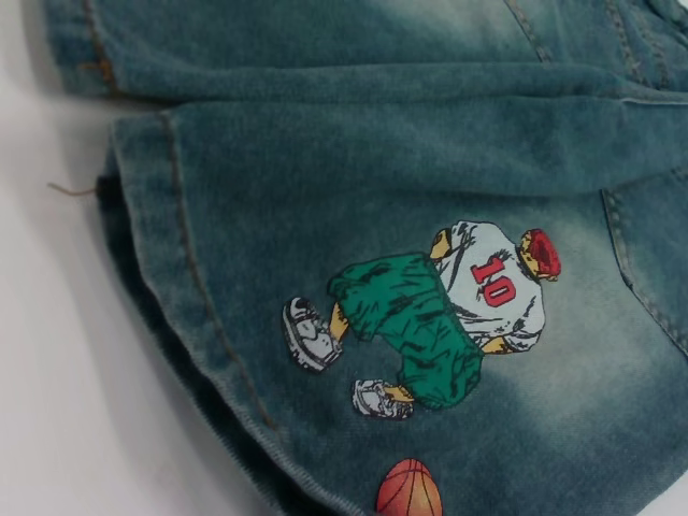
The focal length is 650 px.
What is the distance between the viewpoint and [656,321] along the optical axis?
0.335 meters

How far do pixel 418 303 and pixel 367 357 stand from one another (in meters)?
0.036

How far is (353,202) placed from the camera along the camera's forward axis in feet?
0.774

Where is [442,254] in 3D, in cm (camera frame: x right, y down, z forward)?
(4.2, -0.3, 26.1)

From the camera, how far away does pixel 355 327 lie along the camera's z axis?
0.220 m

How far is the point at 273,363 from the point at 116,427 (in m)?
0.048

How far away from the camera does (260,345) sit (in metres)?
0.195

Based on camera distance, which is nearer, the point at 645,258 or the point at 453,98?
the point at 453,98

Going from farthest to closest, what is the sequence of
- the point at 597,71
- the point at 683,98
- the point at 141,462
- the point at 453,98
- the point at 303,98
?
the point at 683,98
the point at 597,71
the point at 453,98
the point at 303,98
the point at 141,462

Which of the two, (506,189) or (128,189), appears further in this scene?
(506,189)

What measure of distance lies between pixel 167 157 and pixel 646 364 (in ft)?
0.815

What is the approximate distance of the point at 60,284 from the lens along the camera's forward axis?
173 mm

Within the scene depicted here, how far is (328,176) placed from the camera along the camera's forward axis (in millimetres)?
219

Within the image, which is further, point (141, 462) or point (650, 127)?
point (650, 127)

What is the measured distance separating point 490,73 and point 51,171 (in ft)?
0.608

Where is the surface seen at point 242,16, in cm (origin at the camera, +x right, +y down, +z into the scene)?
(-3.6, -9.2, 24.8)

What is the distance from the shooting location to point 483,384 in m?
0.246

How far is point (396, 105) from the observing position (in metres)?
0.248

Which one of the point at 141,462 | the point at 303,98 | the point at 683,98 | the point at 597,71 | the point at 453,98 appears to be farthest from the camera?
the point at 683,98

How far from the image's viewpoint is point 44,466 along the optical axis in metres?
0.155

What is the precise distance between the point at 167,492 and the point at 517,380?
145 mm

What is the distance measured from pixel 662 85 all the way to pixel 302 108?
1.105ft

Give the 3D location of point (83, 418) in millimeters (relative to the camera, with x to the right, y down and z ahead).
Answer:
(-63, 39, 164)
